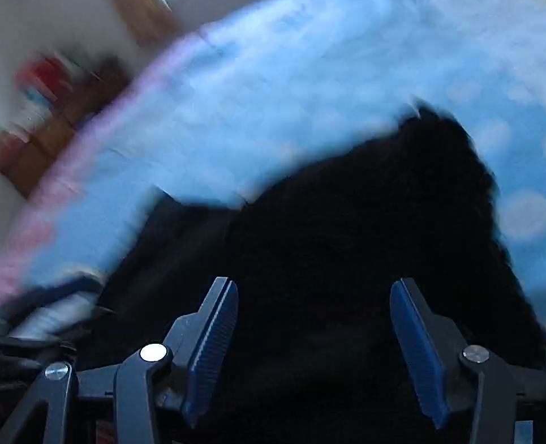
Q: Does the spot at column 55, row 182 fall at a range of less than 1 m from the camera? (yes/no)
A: yes
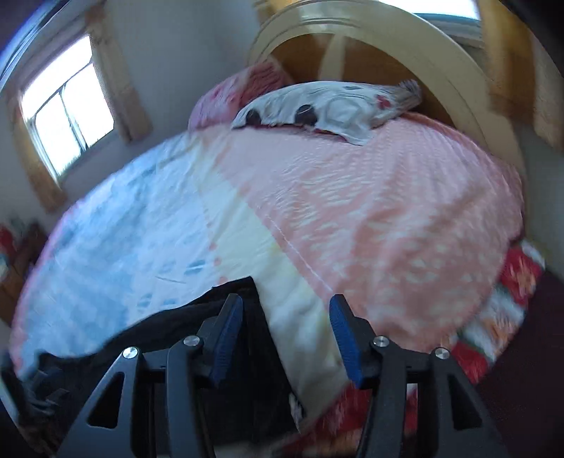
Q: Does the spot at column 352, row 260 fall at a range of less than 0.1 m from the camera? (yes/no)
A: no
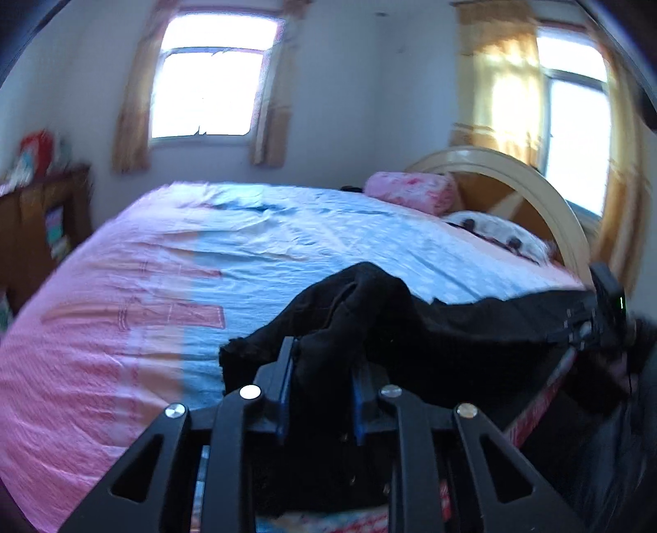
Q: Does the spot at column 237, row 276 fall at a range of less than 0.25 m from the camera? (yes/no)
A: no
